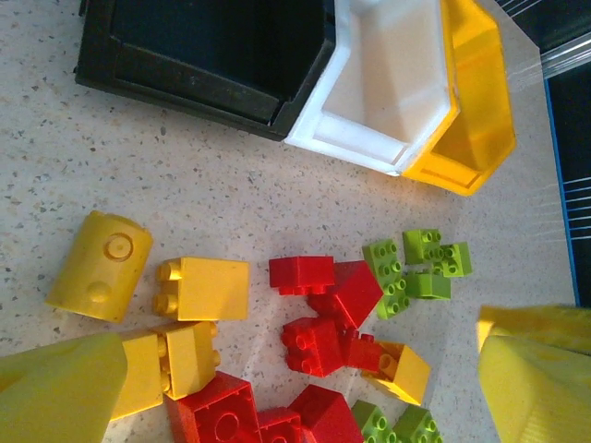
- What size is the yellow brick at (199, 288) along its longest edge?
- Around 0.05 meters.
- I need the actual distance from the red lego at (216, 414) to the yellow bin at (478, 140), not the on-screen one.
- Around 0.35 meters.
- what is distance of the black rectangular plastic bin at (238, 64) to the camera
- Around 0.25 meters.
- Could a parallel gripper set to 0.01 meters close around the yellow brick at (199, 288)?
- No.
